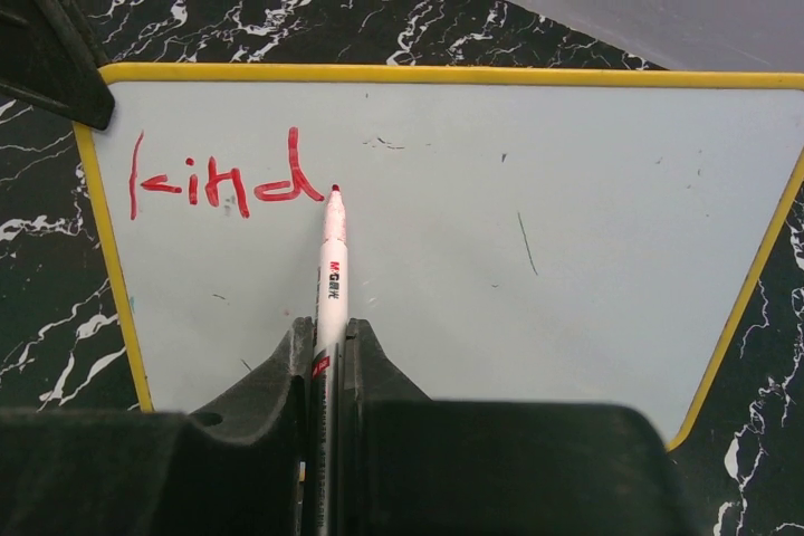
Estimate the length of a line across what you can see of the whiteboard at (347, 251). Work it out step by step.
Physical size: about 29.3 cm
Edges: (104, 246), (762, 261)
Apparent size = sqrt((762 - 104)^2 + (261 - 246)^2) = 658 px
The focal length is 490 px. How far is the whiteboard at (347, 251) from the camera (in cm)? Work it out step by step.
Distance = focal length * physical size / apparent size = 490 * 29.3 / 658 = 21.8 cm
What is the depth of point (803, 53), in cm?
43.6
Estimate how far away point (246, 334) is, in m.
0.219
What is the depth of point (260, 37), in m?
0.467
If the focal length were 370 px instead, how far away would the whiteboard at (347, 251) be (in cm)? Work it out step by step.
Distance = focal length * physical size / apparent size = 370 * 29.3 / 658 = 16.5 cm
